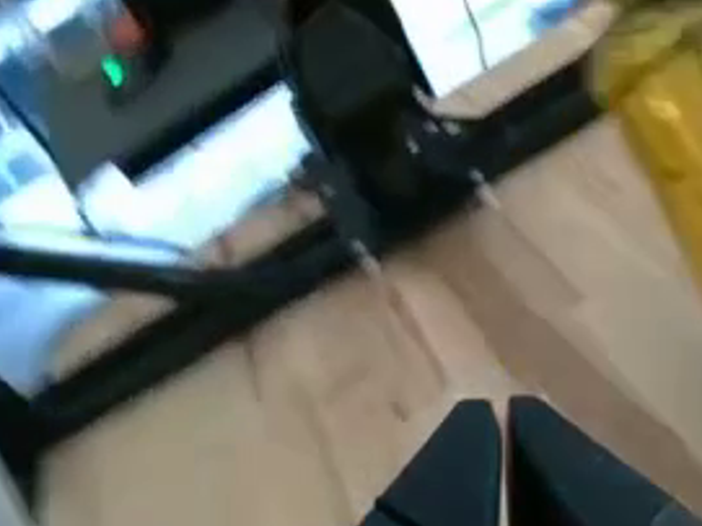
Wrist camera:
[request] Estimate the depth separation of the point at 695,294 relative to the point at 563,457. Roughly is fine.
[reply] My estimate is 406mm.
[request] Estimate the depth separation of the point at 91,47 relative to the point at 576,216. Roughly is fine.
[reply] My estimate is 742mm.
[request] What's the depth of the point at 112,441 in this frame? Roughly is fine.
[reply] It's 674mm away.
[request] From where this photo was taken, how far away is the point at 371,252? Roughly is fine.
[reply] About 673mm from the camera.
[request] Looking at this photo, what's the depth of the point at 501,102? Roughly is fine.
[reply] About 729mm.
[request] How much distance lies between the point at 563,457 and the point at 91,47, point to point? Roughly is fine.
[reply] Best guess: 1370mm.
